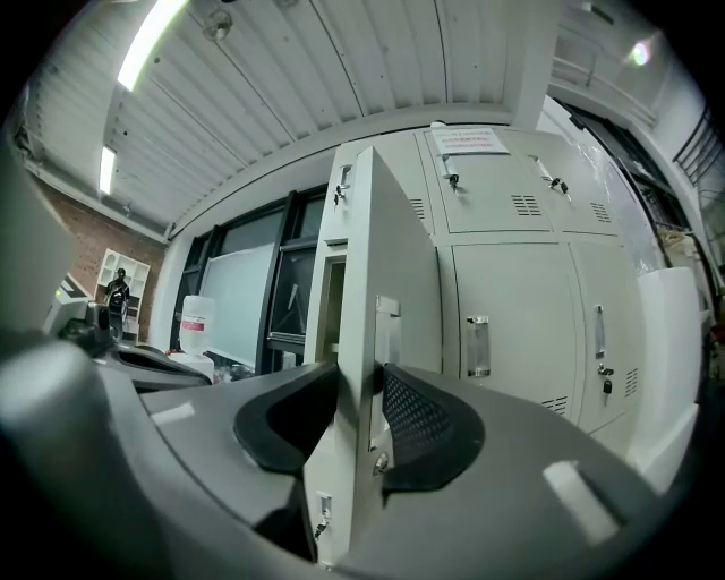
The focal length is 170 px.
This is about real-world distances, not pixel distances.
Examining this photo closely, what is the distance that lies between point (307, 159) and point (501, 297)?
1801 mm

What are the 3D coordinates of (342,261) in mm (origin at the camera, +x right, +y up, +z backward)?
(-50, 62, -424)

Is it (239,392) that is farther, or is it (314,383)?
(314,383)

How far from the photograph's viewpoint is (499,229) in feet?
0.985

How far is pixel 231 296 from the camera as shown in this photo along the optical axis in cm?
168.9

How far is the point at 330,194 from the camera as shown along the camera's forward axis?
47.2cm

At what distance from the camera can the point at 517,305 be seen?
0.841 feet

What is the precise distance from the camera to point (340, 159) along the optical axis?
20.15 inches

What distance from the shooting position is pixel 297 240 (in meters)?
1.430

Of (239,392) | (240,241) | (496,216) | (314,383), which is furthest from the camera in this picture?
(240,241)

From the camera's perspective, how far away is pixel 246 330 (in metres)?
1.481

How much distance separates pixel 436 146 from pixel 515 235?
348 mm

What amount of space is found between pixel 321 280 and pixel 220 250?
2776 millimetres

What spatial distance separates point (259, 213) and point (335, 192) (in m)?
2.056

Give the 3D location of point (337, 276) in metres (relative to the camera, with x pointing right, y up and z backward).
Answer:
(-0.069, 0.024, -0.455)

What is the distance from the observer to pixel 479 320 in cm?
27.5

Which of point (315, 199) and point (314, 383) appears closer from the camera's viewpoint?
point (314, 383)
